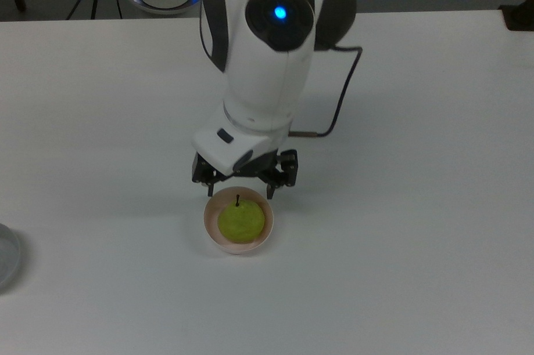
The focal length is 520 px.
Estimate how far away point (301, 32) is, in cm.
50.2
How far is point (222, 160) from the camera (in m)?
0.60
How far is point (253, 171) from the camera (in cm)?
68.7
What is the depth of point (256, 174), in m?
0.73
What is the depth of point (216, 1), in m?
0.57
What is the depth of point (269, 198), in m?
0.80
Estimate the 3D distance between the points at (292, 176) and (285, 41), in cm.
27.4
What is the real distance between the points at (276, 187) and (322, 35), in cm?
24.3
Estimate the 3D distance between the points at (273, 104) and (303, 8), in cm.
9.9
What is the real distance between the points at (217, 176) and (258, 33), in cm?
27.9
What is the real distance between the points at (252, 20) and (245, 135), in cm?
14.3
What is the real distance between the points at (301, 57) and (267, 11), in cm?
5.6
